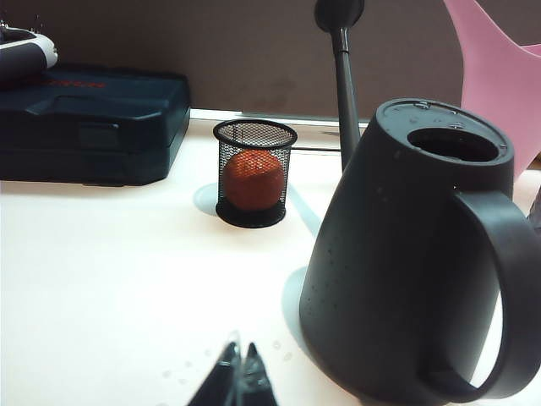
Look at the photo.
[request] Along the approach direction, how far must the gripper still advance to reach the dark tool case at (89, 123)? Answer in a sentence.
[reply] I'd say 36cm.
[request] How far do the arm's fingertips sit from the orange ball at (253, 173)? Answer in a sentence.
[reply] The gap is 31cm.
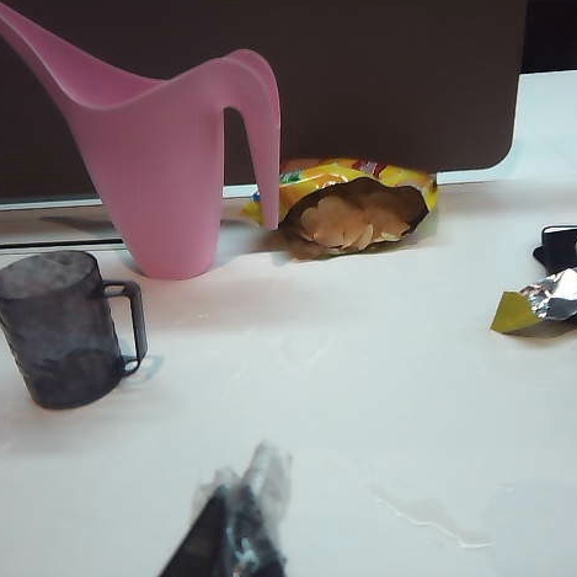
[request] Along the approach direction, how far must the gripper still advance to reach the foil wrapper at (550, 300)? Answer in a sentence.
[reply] I'd say 32cm.
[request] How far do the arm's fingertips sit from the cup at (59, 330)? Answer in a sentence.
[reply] The gap is 33cm.
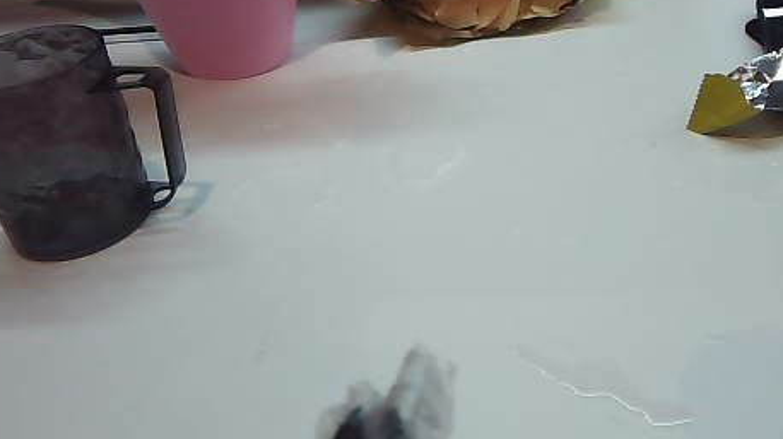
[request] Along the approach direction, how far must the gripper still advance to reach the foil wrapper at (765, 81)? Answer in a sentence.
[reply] I'd say 33cm.
